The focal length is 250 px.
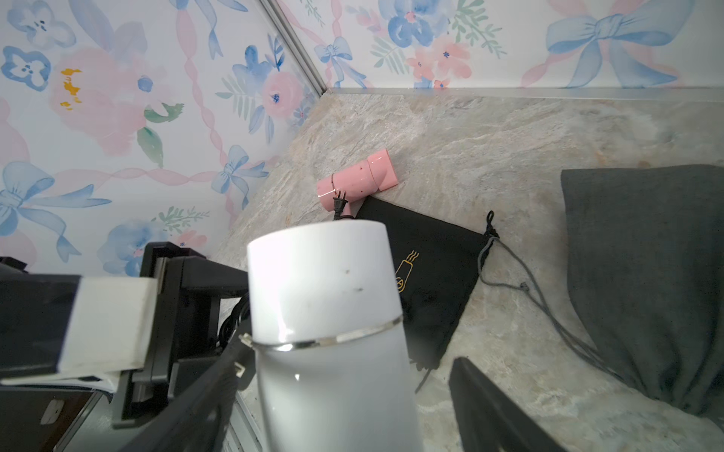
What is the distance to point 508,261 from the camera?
14.70 inches

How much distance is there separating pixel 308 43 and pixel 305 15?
0.231 feet

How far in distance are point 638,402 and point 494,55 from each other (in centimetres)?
48.8

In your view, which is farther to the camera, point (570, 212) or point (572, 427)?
point (570, 212)

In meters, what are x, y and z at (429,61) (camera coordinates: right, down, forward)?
(0.175, -0.323, 0.531)

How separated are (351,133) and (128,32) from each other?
0.520 m

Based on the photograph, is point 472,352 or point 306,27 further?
point 306,27

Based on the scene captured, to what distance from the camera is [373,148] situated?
2.045ft

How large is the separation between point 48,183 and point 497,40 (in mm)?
899

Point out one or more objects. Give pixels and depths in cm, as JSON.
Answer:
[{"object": "white dryer", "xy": [321, 281], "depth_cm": 8.4}]

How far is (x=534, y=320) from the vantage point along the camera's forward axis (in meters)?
0.329

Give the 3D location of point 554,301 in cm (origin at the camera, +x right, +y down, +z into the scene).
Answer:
(27.1, 9.2, 32.8)

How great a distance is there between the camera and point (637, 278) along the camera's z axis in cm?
25.6

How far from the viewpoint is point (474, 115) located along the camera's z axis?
0.521 m

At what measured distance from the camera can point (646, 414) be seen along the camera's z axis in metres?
0.256

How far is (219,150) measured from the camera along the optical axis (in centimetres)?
72.8

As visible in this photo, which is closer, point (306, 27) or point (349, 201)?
point (349, 201)

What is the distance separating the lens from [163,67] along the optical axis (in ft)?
1.947
